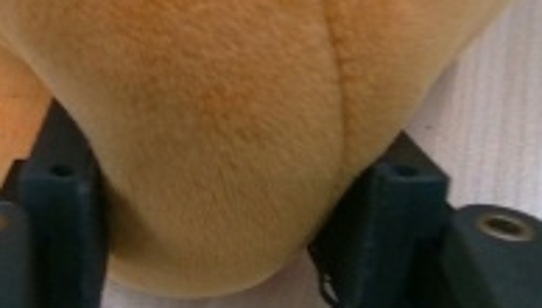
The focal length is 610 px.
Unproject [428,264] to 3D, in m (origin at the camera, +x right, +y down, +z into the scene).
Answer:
(0.018, 0.013, 0.078)

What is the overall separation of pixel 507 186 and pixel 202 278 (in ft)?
0.237

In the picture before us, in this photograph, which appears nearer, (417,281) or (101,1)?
(101,1)

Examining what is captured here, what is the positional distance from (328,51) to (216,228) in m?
0.028

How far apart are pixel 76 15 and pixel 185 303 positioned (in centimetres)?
8.0

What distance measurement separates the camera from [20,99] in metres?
0.092

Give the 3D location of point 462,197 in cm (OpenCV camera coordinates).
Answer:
(3.7, 0.8, 13.2)

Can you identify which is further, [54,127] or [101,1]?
[54,127]

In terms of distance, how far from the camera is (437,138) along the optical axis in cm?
14.0

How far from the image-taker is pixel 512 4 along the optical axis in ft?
0.512

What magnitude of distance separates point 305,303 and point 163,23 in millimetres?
78

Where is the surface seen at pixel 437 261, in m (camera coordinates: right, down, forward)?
(0.019, 0.012, 0.076)

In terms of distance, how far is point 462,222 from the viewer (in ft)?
0.245

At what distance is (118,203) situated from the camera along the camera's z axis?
0.265 ft

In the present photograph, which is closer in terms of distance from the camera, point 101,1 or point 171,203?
point 101,1

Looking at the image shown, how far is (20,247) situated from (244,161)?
0.091 feet

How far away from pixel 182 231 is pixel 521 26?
10.6 cm

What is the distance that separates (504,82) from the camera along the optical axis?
0.145 metres

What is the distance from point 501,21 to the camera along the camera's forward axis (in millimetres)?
154

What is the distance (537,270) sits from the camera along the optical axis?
6.8 cm

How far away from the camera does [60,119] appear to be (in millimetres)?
86
